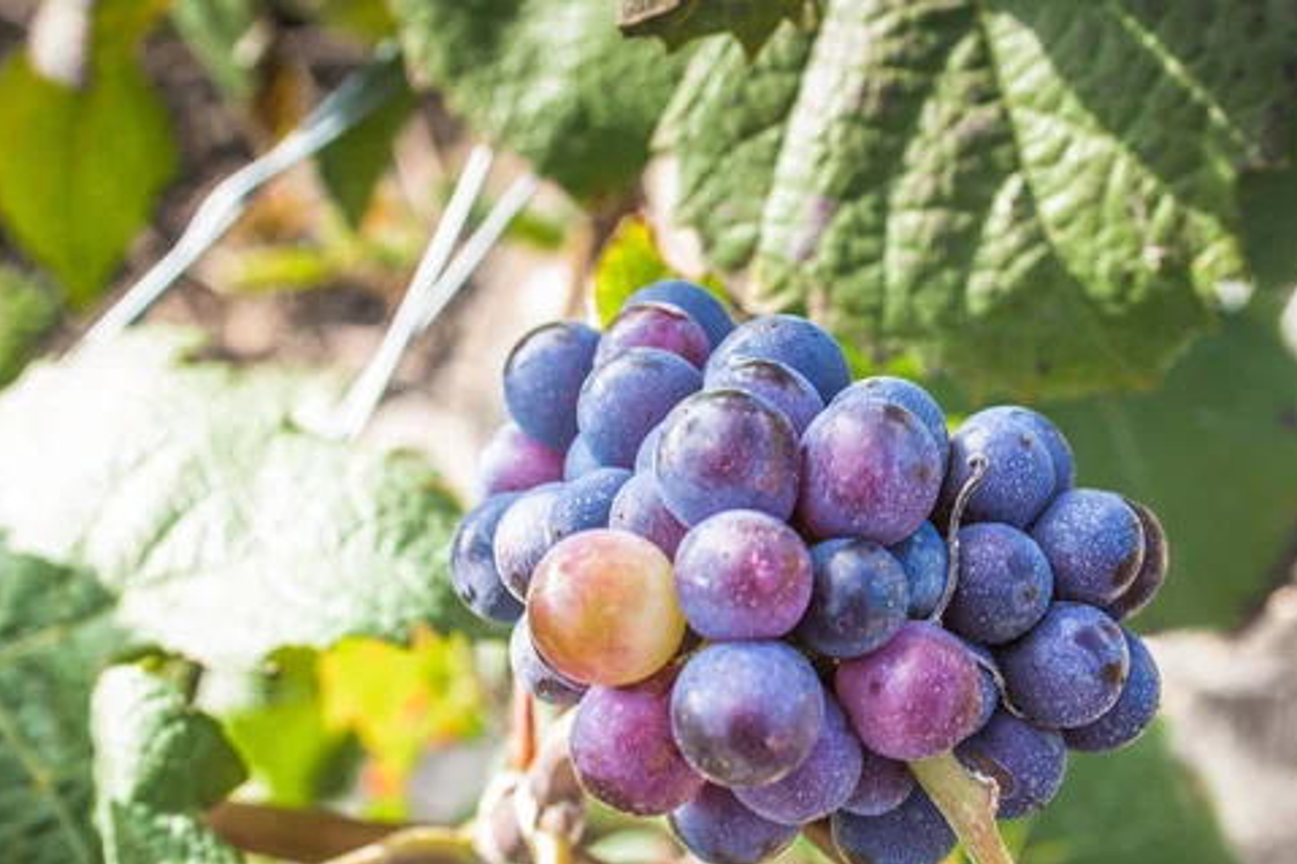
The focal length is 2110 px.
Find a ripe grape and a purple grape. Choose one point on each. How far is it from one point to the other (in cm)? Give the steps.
Ripe grape: at (605, 608), depth ≈ 22.3 cm
Purple grape: at (748, 710), depth ≈ 21.9 cm
Difference across the image ≈ 1.8 cm
Depth difference = 22.3 − 21.9 = 0.4 cm
Total distance = √(difference across the image² + depth difference²) = √(1.8² + 0.4²) = 1.8 cm
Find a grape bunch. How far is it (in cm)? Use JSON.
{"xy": [800, 583], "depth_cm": 22.5}
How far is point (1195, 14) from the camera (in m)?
0.331
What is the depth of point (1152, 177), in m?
0.334
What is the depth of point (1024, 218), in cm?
33.5
